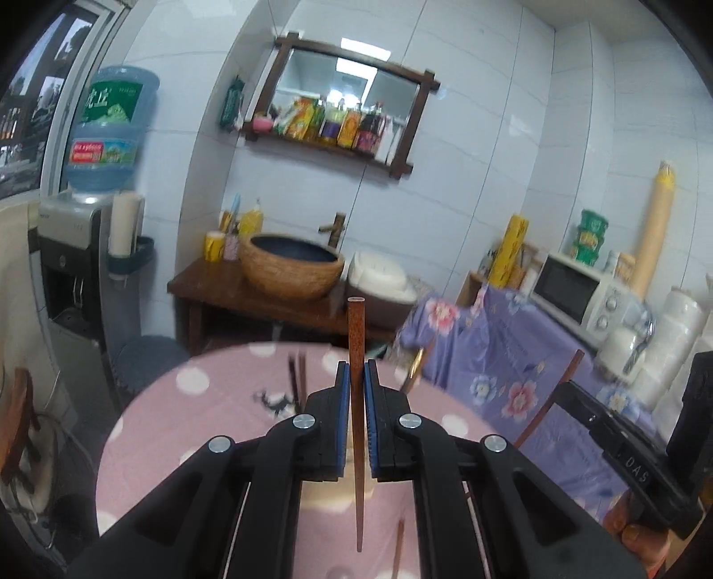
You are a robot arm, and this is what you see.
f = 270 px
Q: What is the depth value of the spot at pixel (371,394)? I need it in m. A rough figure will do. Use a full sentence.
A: The estimated depth of the spot at pixel (371,394) from the camera is 0.10 m.
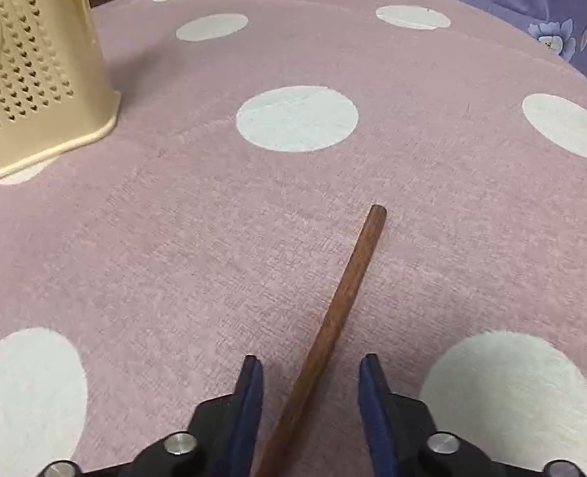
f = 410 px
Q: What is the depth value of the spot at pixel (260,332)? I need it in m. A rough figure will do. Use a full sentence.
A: The estimated depth of the spot at pixel (260,332) from the camera is 0.14 m.
